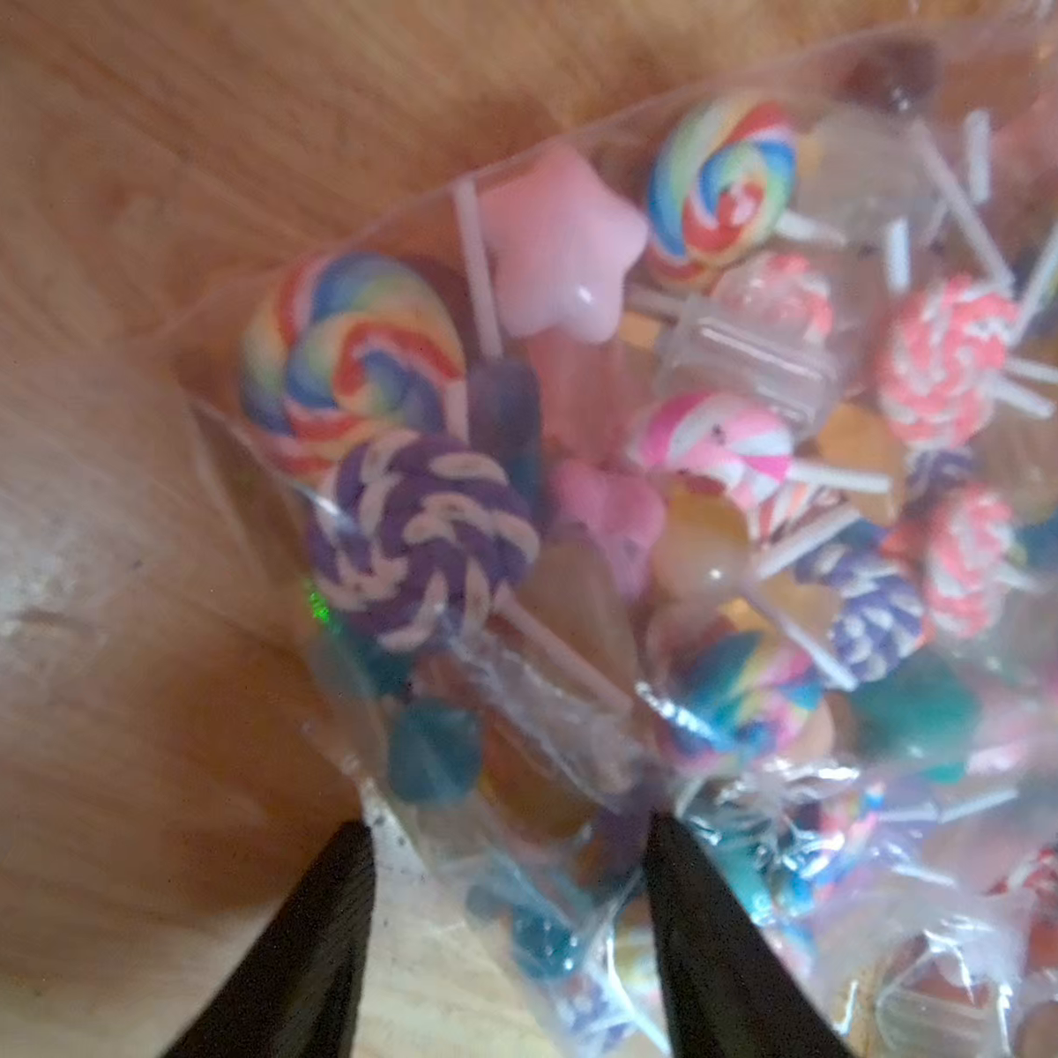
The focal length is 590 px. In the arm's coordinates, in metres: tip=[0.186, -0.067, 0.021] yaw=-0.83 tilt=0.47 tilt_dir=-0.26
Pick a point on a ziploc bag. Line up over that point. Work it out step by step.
Ziploc bag: pixel (700, 450)
Going straight down, the gripper lands at: (502, 847)
Gap right in the image ≈ 0.025 m
Gap up in the image ≈ 0.060 m
Image right, in the arm's axes = (cos(yaw), sin(yaw)) = (cos(-0.83), sin(-0.83)) = (0.675, -0.738)
Image up, in the arm's axes = (-sin(yaw), cos(yaw)) = (0.738, 0.675)
Move = gap right × image right + gap up × image up = 0.025 × (0.675, -0.738) + 0.060 × (0.738, 0.675) = (0.061, 0.022) m
New position = tip + move = (0.186, -0.067) + (0.061, 0.022) = (0.247, -0.045) m
Length of the move = √(0.061² + 0.022²) = 0.065 m
Lined up before moving (within 0.02 m)? 0.065 ≥ 0.02, so no
